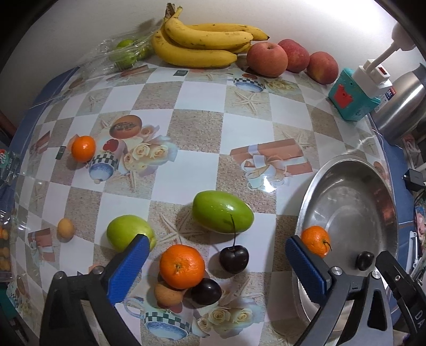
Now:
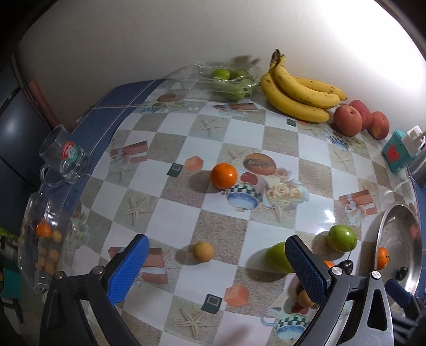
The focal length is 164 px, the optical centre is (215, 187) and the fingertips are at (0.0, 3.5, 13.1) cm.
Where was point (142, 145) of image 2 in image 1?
[47, 135]
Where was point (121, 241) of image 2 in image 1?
[32, 226]
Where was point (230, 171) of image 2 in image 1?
[84, 143]
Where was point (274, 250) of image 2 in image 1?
[110, 225]
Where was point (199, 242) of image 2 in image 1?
[62, 219]
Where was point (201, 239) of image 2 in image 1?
[68, 216]
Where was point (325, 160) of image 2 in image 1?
[216, 105]
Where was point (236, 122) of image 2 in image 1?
[117, 89]
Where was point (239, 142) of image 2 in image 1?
[112, 109]
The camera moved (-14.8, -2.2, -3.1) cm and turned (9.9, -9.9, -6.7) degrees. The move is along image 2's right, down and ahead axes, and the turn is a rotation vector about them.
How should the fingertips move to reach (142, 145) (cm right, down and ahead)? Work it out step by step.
In image 1: (47, 135)
Lens distortion: too large to triangulate
Depth ≈ 28.1 cm
Right of the camera ≈ -13.9 cm
Down from the camera ≈ -8.0 cm
From the fingertips = (right, down, depth) − fingertips = (-13.9, -8.0, 28.1) − (0.0, 3.5, 13.1) = (-13.9, -11.5, 15.0) cm
Between the fingers? no
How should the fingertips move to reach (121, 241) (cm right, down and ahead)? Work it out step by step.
In image 1: (32, 226)
Lens distortion: too large to triangulate
Depth ≈ 20.3 cm
Right of the camera ≈ -13.9 cm
Down from the camera ≈ 7.9 cm
From the fingertips = (right, down, depth) − fingertips = (-13.9, 7.9, 20.3) − (0.0, 3.5, 13.1) = (-13.9, 4.4, 7.2) cm
Between the fingers? no
